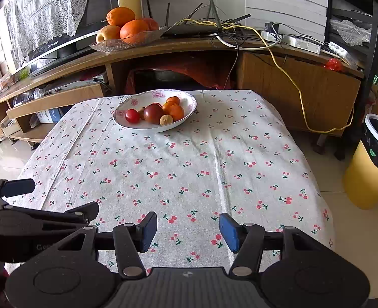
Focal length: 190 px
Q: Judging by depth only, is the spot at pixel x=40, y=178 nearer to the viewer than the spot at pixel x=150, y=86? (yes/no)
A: Yes.
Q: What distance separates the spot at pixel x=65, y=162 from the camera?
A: 0.314 m.
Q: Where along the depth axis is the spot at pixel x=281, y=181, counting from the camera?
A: 0.251 m.
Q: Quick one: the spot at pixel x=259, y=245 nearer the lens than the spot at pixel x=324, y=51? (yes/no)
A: Yes.
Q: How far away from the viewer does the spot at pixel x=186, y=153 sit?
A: 0.322 m.
